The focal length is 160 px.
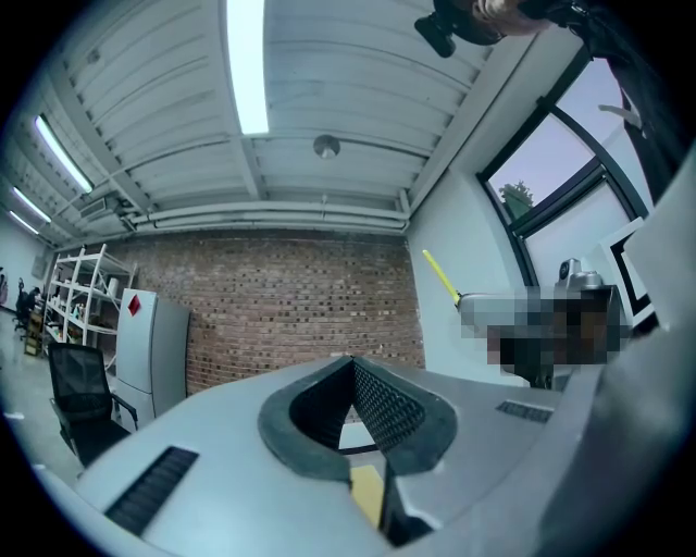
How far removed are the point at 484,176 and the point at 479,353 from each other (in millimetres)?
1562

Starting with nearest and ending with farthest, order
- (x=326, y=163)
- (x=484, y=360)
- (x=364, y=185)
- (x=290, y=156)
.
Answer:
(x=484, y=360) < (x=290, y=156) < (x=326, y=163) < (x=364, y=185)

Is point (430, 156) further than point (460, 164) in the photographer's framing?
Yes

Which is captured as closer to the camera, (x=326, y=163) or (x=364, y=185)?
(x=326, y=163)

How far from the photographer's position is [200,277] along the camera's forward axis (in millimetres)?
1473

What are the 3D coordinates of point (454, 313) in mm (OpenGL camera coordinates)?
(924, -337, -1302)

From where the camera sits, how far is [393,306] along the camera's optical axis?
1.795 meters

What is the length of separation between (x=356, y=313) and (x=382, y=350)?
479mm

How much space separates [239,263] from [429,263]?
2.089m

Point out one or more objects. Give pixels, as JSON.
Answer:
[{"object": "knife", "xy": [440, 275]}]

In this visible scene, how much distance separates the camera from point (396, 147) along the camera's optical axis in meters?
1.285

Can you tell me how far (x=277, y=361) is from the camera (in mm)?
1394

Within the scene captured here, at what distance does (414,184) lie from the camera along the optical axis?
166.5cm

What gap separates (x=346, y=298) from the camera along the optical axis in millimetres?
1731

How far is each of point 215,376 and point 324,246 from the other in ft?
6.018

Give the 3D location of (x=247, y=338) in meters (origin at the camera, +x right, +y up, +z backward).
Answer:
(-1.014, -0.619, -1.402)

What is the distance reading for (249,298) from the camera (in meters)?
1.533

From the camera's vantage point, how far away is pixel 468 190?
42.89 inches
